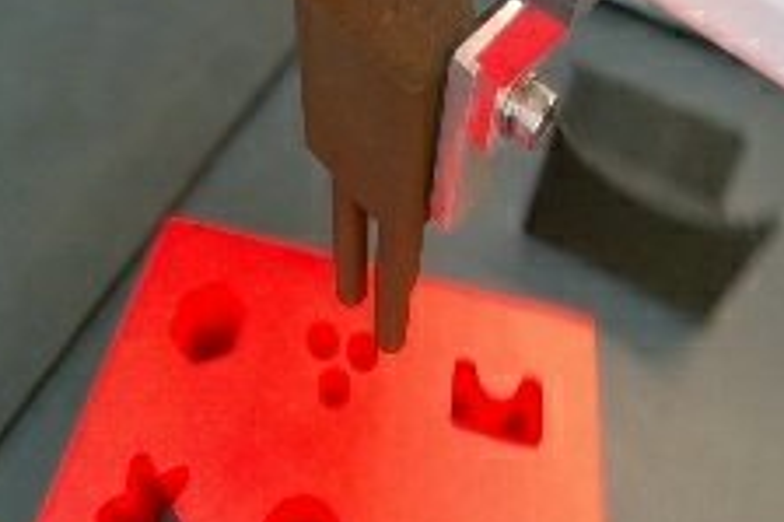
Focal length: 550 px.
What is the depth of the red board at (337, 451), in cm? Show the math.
Physical span ≈ 23.4 cm
Edges: (71, 451), (600, 451)
Apparent span = 600 - 71 = 529 px
Distance from the camera = focal length * physical span / apparent span = 550 * 23.4 / 529 = 24.3 cm
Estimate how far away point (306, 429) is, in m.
0.247
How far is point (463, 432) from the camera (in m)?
0.247
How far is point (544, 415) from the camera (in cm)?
25.1
